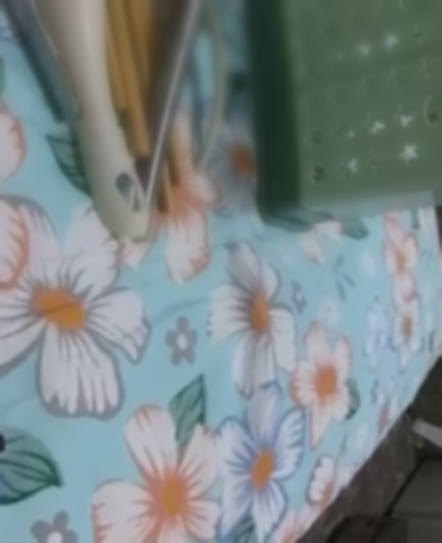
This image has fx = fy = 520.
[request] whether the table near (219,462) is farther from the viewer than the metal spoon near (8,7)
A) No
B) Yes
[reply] B) Yes
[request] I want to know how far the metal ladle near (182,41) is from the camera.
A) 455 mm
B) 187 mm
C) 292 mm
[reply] B) 187 mm
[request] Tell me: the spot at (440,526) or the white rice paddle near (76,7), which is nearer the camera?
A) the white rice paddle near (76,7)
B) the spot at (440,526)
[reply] A) the white rice paddle near (76,7)
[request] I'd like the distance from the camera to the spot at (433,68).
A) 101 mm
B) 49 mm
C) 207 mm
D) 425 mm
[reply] C) 207 mm
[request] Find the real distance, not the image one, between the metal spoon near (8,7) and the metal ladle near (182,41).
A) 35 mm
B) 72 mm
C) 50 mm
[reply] B) 72 mm
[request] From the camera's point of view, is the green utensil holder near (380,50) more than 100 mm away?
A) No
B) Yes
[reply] B) Yes
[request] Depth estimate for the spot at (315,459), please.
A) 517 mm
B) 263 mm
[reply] B) 263 mm
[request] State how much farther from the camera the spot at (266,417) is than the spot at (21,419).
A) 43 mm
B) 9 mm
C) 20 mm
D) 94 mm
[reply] D) 94 mm
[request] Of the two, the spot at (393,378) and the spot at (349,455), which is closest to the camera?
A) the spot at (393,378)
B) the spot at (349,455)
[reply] B) the spot at (349,455)
